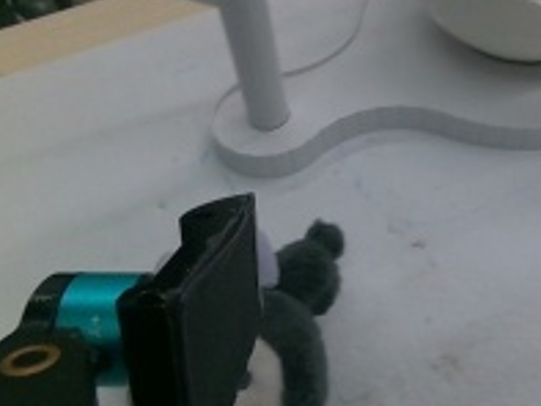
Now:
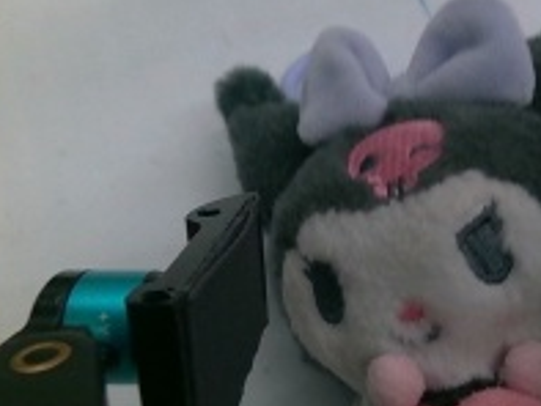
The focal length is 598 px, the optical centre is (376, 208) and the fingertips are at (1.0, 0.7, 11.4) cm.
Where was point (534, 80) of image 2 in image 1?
[278, 272]
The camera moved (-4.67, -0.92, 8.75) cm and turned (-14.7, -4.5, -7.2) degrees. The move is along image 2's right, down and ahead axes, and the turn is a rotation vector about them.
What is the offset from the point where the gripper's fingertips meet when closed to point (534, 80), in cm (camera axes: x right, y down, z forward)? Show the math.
In image 1: (278, 272)
Lens distortion: small
With the camera's turn undone = (278, 272) rotated by (14.7, 4.5, 7.2) degrees = (328, 108)
Parallax in x = 328 - 534 = -206 px
Pixels from centre = 328 - 376 = -48 px
Depth = (focal length * move right - pixels from centre * move ahead) / parallax = (598 * (-4.67) - (-48) * 8.75) / (-206) = (-2792.66 - (-420)) / (-206) = -2372.66 / (-206) = 11.5 cm
Right of the camera = (x - centre x) * depth / focal length = (534 - 376) * 11.5 / 598 = 3.0 cm
Down from the camera = (y - centre y) * depth / focal length = (80 - 208) * 11.5 / 598 = -2.5 cm
From the fingertips = (right, down, depth) - fingertips = (3.0, -2.5, 11.5) - (1.0, 0.7, 11.4) = (2.0, -3.2, 0.1) cm
Between the fingers? no
